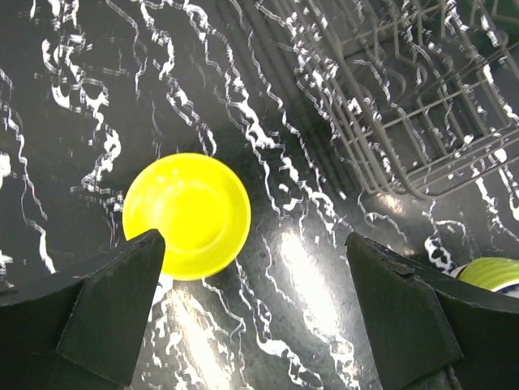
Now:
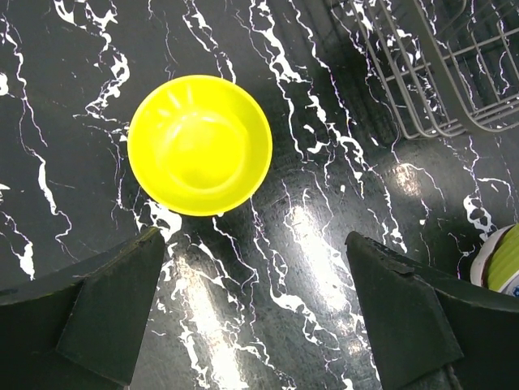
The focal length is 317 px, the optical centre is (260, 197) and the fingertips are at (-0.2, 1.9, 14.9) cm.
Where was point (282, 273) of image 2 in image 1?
[267, 320]
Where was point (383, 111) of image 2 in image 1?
[348, 168]
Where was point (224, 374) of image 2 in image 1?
out of view
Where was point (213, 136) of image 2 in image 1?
[198, 202]
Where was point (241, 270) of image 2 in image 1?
[229, 320]
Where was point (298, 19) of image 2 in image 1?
[268, 92]
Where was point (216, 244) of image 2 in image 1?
[205, 297]
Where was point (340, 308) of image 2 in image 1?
[321, 349]
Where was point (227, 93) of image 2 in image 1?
[208, 167]
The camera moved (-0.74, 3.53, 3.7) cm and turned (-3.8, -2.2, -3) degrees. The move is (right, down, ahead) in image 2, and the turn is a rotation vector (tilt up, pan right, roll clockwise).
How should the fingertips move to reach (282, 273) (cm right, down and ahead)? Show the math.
Same point in image 1: (267, 320)
Lens distortion: small
With the camera's turn undone = (267, 320) rotated by (3.8, 2.2, 3) degrees = (273, 297)
Parallax in y = 297 - 273 = 24 px
Pixels from centre = 297 - 197 = 100 px
Depth = (focal length · move down - pixels from centre · move ahead) / parallax = (317 · 3.53 - 100 · 3.7) / 24 = (1119.01 - 370) / 24 = 749.01 / 24 = 31.2 cm
Right of the camera = (x - centre x) · depth / focal length = (282 - 260) · 31.2 / 317 = 2.2 cm
Down from the camera = (y - centre y) · depth / focal length = (273 - 197) · 31.2 / 317 = 7.5 cm
From the fingertips = (right, down, depth) - fingertips = (2.2, 7.5, 31.2) - (-0.2, 1.9, 14.9) = (2.4, 5.6, 16.3) cm
If I closed now, would that point be between the fingertips? no
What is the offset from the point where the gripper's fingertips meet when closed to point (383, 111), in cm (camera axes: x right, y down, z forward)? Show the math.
Same point in image 1: (348, 168)
Lens distortion: small
With the camera's turn undone = (348, 168) rotated by (3.8, 2.2, 3) degrees = (364, 151)
Parallax in y = 151 - 111 = 40 px
Pixels from centre = 151 - 197 = -46 px
Depth = (focal length · move down - pixels from centre · move ahead) / parallax = (317 · 3.53 - (-46) · 3.7) / 40 = (1119.01 - (-170.2)) / 40 = 1289.21 / 40 = 32.2 cm
Right of the camera = (x - centre x) · depth / focal length = (383 - 260) · 32.2 / 317 = 12.5 cm
Down from the camera = (y - centre y) · depth / focal length = (111 - 197) · 32.2 / 317 = -8.7 cm
From the fingertips = (right, down, depth) - fingertips = (12.5, -8.7, 32.2) - (-0.2, 1.9, 14.9) = (12.7, -10.6, 17.3) cm
If I closed now, would that point be between the fingertips? no
